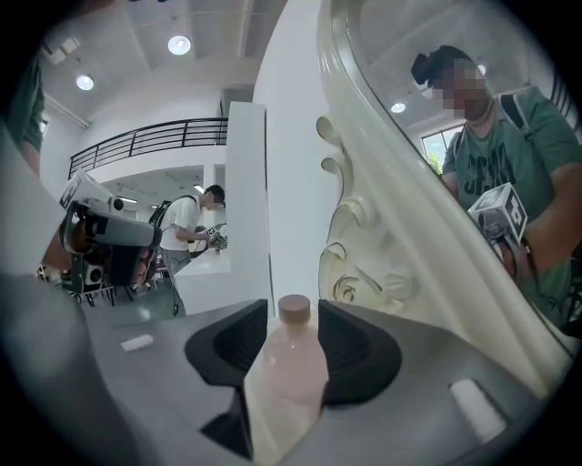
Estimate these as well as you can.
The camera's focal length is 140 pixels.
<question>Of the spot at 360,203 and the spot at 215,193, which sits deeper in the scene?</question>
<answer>spot at 215,193</answer>
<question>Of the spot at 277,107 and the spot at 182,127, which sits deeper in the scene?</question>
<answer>spot at 182,127</answer>
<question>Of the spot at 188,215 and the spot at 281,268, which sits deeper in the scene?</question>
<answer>spot at 188,215</answer>
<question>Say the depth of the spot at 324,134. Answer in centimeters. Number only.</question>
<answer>15.8</answer>
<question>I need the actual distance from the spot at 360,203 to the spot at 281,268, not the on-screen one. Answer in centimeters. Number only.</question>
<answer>59.8</answer>
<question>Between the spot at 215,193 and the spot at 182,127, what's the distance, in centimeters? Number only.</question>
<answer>286.4</answer>
